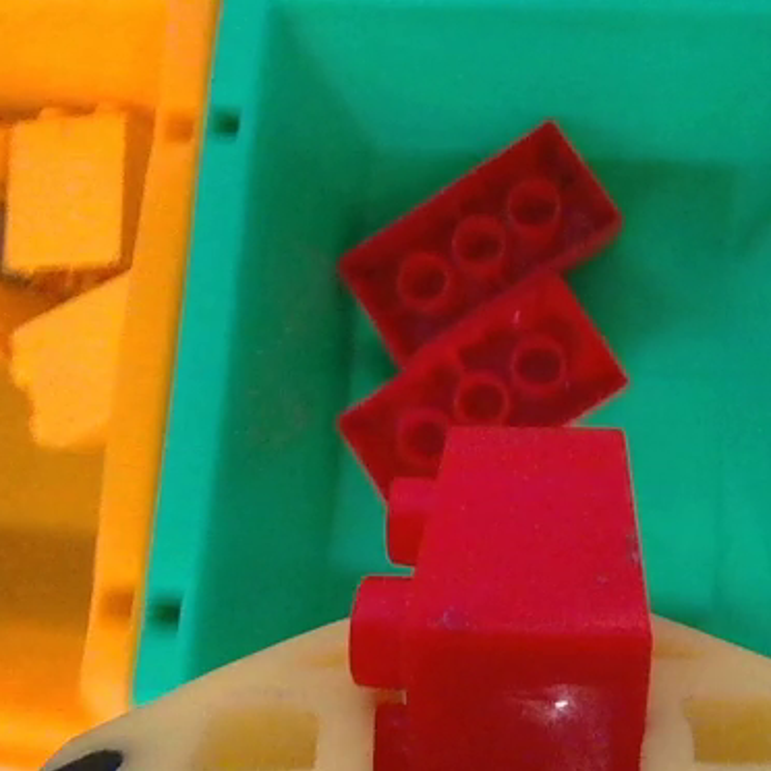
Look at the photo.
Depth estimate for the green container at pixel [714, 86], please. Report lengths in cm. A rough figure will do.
roughly 17 cm
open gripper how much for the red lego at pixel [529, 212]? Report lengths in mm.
roughly 28 mm
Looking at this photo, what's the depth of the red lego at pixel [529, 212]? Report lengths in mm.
roughly 198 mm
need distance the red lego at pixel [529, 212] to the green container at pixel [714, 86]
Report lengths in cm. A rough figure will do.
roughly 5 cm
